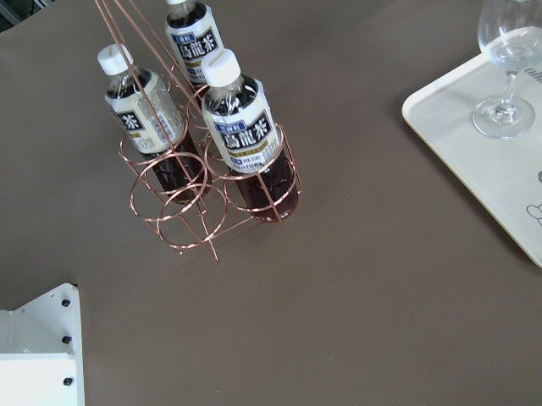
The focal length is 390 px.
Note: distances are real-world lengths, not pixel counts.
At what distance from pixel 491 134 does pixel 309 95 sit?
281mm

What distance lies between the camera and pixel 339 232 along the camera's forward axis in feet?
1.69

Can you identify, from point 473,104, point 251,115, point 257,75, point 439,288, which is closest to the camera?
point 251,115

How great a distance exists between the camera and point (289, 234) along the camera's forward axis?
539mm

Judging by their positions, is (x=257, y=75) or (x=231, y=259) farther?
(x=257, y=75)

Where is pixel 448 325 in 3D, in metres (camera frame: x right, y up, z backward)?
(0.188, -0.132, -0.417)

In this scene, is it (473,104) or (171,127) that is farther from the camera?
(473,104)

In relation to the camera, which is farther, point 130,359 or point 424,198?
point 130,359

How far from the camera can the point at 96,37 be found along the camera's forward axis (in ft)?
3.36

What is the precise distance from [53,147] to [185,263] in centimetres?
48.5

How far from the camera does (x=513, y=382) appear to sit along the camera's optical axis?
0.37 meters

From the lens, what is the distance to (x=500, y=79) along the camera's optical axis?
21.09 inches

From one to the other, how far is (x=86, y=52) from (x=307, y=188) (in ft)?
2.56

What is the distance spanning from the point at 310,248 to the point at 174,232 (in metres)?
0.22

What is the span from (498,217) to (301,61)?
422 mm

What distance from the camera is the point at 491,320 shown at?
1.330 ft

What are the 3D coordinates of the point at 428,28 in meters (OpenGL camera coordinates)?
(0.251, 0.279, -0.629)

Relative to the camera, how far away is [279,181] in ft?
1.60

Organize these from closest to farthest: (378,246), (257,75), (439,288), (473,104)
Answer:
(439,288) < (378,246) < (473,104) < (257,75)

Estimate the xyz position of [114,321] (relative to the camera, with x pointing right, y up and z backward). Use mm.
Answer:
(-230, -176, -572)

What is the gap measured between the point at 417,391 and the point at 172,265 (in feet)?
1.20

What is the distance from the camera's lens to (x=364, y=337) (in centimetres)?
44.1

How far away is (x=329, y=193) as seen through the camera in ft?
1.80
